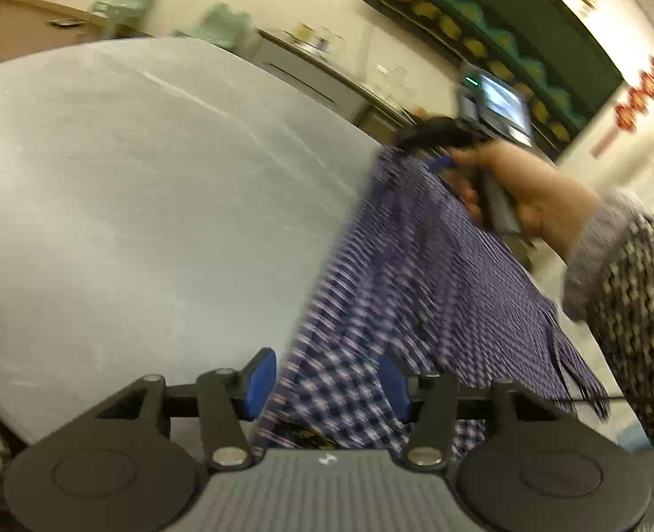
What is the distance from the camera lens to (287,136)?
1.541 ft

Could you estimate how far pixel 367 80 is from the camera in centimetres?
150.7

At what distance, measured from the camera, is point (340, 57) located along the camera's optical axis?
5.094 ft

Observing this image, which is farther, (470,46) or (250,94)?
(470,46)

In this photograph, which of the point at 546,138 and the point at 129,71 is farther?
the point at 546,138

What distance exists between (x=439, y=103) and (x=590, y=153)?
1048 millimetres

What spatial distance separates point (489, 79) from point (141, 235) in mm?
375

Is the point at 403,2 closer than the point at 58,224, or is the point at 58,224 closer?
the point at 58,224

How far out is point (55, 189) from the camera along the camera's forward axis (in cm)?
18.4

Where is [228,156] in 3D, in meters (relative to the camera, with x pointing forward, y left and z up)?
(0.343, 0.110, 0.123)

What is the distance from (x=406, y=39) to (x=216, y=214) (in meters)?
1.724

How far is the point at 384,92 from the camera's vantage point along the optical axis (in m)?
1.448

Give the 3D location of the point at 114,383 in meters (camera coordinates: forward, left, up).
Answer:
(0.137, 0.111, -0.059)

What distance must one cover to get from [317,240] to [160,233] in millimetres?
154

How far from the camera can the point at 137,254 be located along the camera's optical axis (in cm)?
19.7

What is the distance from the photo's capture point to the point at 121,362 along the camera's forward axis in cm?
14.6

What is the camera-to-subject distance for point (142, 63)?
405 millimetres

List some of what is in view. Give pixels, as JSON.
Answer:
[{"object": "shirt", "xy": [415, 270]}]
